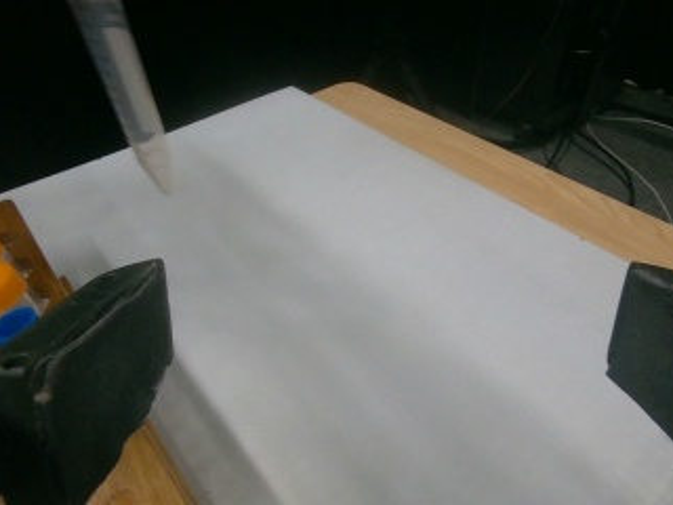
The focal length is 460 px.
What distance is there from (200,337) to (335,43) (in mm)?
1254

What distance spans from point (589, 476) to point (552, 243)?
0.180 meters

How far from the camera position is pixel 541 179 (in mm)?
452

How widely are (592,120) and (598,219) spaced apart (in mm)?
1606

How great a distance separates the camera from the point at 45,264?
0.790ft

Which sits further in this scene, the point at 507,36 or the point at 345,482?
the point at 507,36

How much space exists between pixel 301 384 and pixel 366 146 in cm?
28.0

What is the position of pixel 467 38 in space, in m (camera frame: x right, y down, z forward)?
(0.412, -0.669, 1.419)

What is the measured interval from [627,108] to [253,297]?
1.969 metres

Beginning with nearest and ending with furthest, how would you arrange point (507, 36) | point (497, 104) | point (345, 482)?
point (345, 482) → point (507, 36) → point (497, 104)

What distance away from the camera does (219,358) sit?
0.968ft

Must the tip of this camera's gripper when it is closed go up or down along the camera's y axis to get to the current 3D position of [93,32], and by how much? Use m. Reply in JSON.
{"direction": "up", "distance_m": 0.087}

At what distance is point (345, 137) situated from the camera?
1.610 feet

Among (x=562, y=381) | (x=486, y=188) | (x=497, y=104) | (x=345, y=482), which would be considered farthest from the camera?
(x=497, y=104)

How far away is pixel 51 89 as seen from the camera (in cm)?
74.6

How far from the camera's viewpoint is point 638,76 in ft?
6.122

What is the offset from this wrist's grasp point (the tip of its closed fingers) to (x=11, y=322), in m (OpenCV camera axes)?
(-0.127, 0.019, 0.053)

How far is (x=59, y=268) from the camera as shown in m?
0.366

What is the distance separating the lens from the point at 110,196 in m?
0.435

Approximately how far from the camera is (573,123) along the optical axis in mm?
1584

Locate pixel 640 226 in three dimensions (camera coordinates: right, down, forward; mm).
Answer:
(266, -23, 394)

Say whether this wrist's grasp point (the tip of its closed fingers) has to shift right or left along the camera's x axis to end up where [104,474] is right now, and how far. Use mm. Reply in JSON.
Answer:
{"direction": "left", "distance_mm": 43}

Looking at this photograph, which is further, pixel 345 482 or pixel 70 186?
pixel 70 186

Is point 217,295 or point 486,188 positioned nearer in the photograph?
point 217,295

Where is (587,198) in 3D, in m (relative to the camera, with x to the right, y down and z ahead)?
(0.238, -0.051, 0.427)

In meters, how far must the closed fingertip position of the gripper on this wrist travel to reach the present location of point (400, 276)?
0.231

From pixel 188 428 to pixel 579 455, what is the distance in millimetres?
214
